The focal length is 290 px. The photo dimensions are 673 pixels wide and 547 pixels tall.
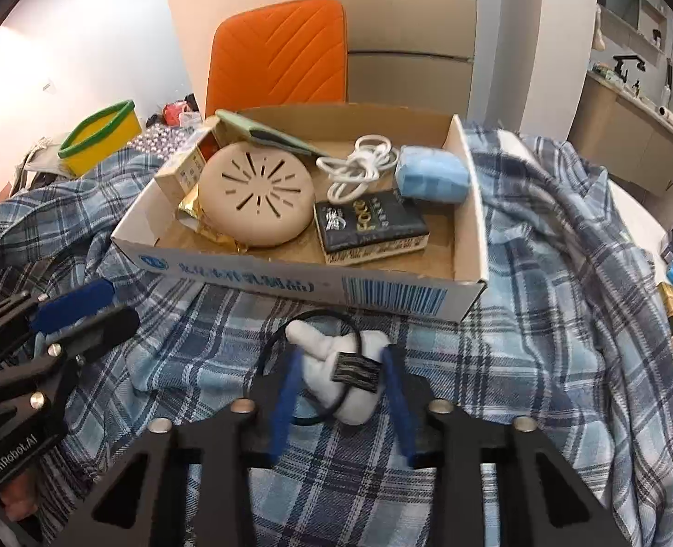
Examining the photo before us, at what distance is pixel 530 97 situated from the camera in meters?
0.703

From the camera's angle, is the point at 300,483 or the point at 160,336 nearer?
the point at 300,483

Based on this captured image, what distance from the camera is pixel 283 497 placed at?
9.9 cm

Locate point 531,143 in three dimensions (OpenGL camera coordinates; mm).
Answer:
(234, 158, -255)

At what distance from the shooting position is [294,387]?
95 mm

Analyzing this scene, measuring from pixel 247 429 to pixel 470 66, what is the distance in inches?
39.96

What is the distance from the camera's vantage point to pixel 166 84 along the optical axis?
7.031 ft

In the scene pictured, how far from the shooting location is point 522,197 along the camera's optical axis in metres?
0.186

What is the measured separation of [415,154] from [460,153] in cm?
3.7

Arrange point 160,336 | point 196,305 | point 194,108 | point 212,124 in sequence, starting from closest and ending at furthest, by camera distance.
1. point 160,336
2. point 196,305
3. point 212,124
4. point 194,108

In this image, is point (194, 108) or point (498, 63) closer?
point (498, 63)

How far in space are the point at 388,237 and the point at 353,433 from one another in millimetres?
105

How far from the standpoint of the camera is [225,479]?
48 mm

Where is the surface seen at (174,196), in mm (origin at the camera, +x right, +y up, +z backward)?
(-119, 57, -179)

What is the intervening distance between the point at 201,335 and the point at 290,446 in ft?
0.274

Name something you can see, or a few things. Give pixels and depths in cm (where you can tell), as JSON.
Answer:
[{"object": "black strap", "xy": [347, 374], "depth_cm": 11.1}, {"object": "cardboard box", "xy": [295, 287], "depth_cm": 14.5}, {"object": "white cable", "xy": [360, 165]}]

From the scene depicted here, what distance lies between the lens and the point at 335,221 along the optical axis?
0.537ft

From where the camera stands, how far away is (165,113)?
83.36 inches
